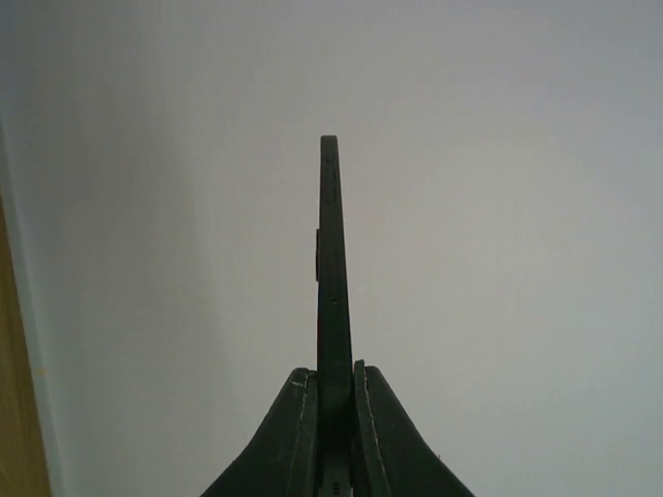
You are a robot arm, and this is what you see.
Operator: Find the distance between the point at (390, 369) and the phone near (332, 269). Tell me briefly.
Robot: The real-world distance between the point at (390, 369) and the phone near (332, 269) is approximately 39.8 cm.
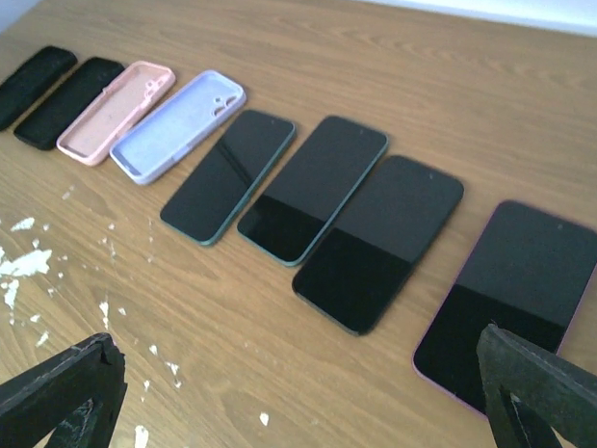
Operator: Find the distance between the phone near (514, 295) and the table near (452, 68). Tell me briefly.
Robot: The real-world distance between the phone near (514, 295) and the table near (452, 68) is approximately 23.2 cm.
